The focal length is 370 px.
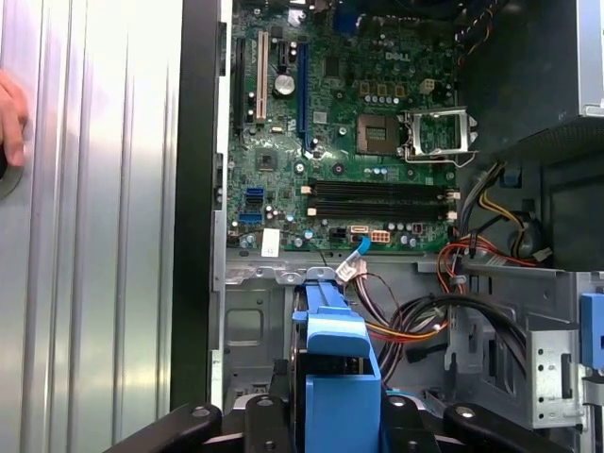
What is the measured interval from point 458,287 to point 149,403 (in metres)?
0.318

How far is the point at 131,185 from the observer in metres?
0.363

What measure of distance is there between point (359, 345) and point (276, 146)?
28.2 cm

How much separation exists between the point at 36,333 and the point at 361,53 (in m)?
0.417

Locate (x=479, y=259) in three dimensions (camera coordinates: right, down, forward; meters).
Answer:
(0.169, 0.026, 0.352)

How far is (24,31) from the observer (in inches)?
13.96

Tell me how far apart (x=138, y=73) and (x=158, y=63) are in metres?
0.022

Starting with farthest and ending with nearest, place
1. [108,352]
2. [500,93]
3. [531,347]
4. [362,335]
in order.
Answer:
[108,352]
[500,93]
[531,347]
[362,335]

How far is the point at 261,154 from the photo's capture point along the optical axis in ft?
1.183

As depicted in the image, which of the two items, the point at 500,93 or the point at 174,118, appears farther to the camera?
the point at 174,118

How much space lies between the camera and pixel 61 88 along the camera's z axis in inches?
14.06

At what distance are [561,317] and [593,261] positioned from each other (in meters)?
0.137

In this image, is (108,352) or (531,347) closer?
(531,347)

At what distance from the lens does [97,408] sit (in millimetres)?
349

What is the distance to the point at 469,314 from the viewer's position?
0.338 meters

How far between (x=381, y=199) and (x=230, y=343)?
0.672 feet

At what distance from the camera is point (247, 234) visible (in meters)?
0.355

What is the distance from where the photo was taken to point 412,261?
386 mm

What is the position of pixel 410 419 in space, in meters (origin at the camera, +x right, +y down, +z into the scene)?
(0.030, 0.052, 0.102)

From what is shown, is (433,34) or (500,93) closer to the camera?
(500,93)

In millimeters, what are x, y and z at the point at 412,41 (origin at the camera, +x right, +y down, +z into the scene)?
(116, -199, 387)

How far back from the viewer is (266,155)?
36.0cm

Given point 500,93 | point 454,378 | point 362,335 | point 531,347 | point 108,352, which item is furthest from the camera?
point 454,378
